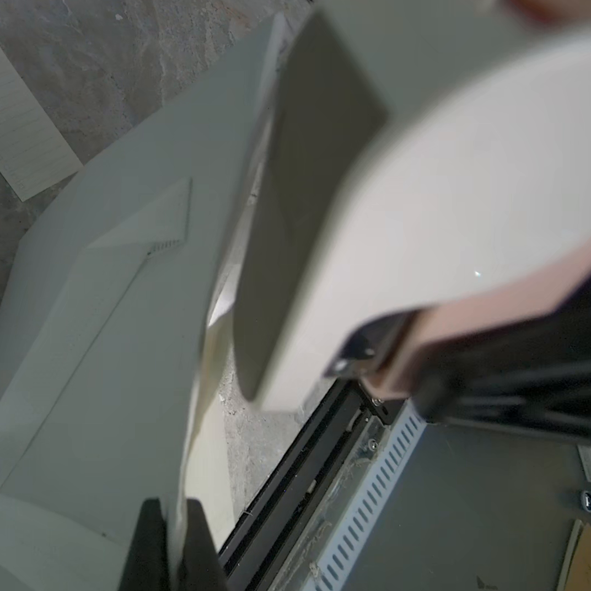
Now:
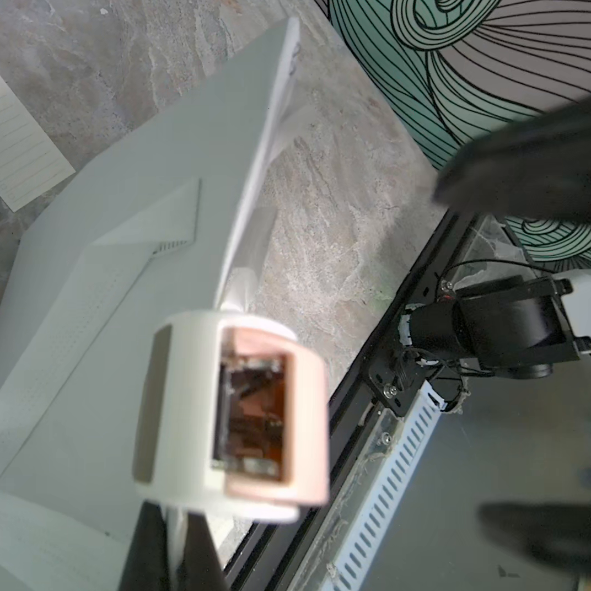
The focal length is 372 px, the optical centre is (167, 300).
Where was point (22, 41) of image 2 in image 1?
[39, 39]
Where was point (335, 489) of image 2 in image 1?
[320, 491]
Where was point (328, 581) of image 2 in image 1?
[311, 581]
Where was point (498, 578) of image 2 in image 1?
[477, 589]
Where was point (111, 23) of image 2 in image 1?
[125, 29]
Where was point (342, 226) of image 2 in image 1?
hidden
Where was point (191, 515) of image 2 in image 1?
on the gripper
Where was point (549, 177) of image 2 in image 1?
moved
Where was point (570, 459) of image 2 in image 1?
[550, 477]
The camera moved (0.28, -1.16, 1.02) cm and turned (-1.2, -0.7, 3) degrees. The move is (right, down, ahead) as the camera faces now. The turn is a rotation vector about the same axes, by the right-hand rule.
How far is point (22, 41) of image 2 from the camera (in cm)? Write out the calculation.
In image 1: (39, 39)
Lens distortion: small, but non-square pixels can throw off triangulation
Estimated depth: about 35.3 cm
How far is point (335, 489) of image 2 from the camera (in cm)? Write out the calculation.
In image 1: (320, 491)
Lens distortion: small, but non-square pixels can throw off triangulation
Estimated depth: about 37.5 cm
